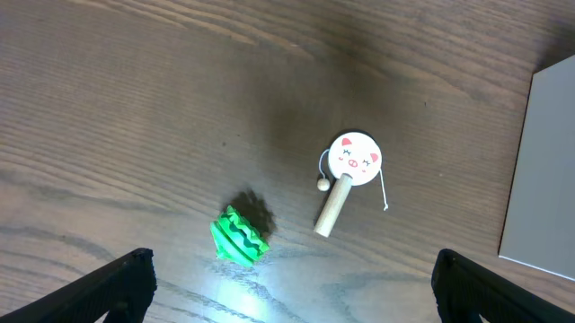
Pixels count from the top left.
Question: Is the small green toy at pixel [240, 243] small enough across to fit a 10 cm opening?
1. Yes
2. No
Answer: 1. Yes

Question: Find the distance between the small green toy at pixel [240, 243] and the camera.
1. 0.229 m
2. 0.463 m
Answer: 1. 0.229 m

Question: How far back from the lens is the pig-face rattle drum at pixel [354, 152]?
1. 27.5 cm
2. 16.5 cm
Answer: 1. 27.5 cm

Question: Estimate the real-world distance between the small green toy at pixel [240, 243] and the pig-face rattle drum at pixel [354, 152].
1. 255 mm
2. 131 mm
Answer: 2. 131 mm

